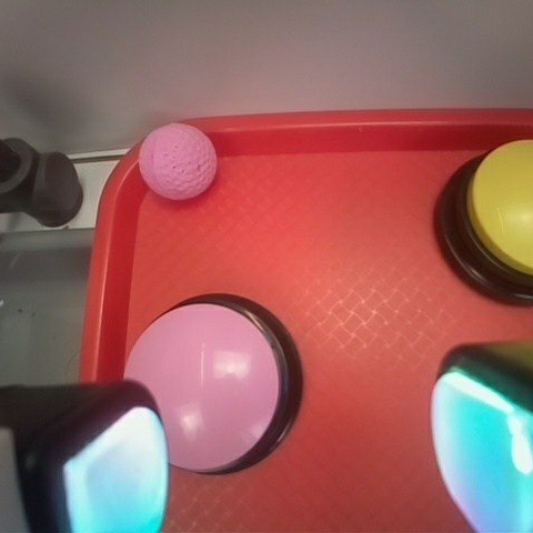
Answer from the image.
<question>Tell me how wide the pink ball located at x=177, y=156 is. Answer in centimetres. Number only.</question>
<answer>3.8</answer>
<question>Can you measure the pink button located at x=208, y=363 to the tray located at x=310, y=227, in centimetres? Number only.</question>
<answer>9.2</answer>
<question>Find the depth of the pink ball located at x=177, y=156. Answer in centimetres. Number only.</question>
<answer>17.8</answer>
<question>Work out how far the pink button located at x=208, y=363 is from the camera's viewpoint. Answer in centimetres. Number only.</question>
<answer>15.5</answer>
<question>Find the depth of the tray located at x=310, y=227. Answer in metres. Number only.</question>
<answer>0.205</answer>
